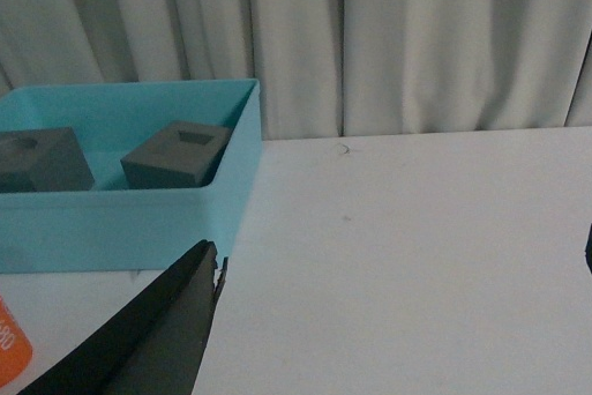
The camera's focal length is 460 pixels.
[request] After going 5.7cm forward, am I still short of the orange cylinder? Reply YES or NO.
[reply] YES
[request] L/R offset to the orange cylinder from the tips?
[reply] left 26.6cm
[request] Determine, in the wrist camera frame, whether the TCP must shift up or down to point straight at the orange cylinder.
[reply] down
